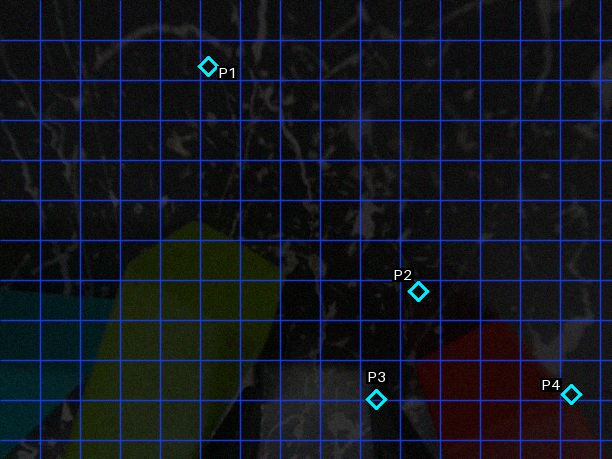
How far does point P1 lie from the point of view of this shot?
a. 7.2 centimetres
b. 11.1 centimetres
a.
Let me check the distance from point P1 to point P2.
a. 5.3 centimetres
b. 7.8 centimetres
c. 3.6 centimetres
b.
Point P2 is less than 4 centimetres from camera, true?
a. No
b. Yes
a.
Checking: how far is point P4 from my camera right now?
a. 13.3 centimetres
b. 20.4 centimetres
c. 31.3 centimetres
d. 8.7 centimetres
d.
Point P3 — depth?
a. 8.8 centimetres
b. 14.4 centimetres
a.
